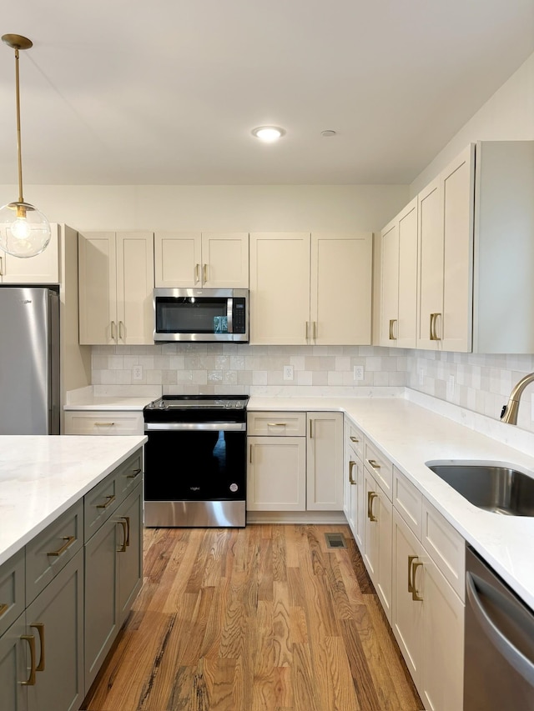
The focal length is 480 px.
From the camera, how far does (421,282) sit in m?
2.66

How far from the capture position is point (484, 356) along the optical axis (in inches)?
104

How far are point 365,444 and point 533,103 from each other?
6.01 ft

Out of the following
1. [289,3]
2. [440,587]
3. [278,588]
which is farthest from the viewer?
[278,588]

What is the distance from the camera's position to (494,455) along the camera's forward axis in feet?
6.82

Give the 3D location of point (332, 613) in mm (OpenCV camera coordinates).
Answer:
(333, 1317, 2439)

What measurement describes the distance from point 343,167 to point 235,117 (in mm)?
1092

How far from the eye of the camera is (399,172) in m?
3.68

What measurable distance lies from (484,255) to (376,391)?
7.27ft

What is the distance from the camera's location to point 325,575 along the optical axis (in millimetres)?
2832

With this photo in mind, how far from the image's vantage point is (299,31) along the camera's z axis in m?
1.94

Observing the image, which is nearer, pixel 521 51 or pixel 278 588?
pixel 521 51

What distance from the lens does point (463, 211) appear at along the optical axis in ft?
6.69

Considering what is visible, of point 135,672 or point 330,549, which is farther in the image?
point 330,549

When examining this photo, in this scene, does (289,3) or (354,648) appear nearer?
(289,3)

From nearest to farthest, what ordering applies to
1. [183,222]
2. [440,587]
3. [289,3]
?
[440,587]
[289,3]
[183,222]

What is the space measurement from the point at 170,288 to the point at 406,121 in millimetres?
1977

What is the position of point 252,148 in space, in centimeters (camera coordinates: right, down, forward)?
(-10, -137, 318)

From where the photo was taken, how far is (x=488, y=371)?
8.46ft

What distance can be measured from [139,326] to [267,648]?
8.03ft

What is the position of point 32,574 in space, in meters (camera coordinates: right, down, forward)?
(-0.64, 0.60, 1.31)

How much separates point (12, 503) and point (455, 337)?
6.00 ft

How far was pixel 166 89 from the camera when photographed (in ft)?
7.93
